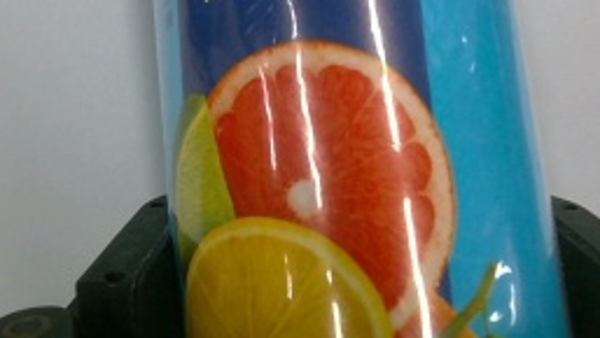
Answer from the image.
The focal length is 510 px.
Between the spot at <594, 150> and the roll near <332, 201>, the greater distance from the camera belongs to the spot at <594, 150>.
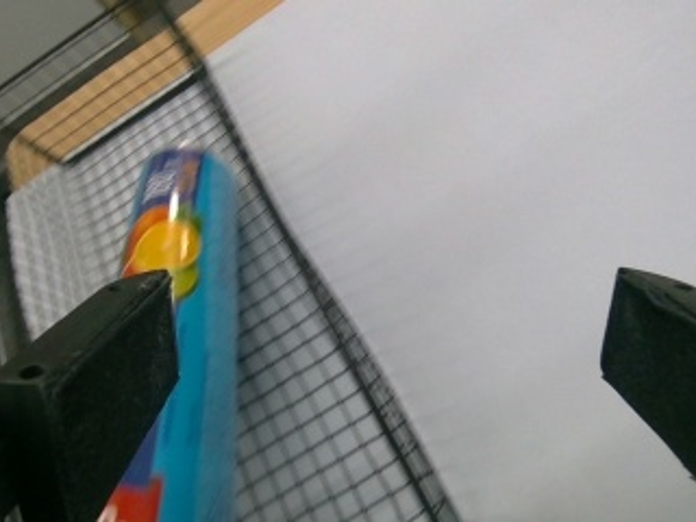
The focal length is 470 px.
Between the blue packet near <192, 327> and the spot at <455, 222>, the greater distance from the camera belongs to the spot at <455, 222>.
